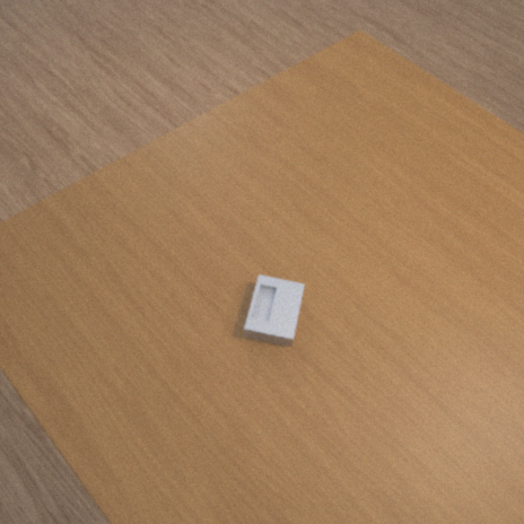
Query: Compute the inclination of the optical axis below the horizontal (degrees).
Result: 58°.
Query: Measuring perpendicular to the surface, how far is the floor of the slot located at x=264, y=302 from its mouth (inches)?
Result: 0.3 in.
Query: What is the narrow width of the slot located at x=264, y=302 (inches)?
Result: 0.8 in.
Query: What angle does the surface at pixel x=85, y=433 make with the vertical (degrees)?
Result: 90°.
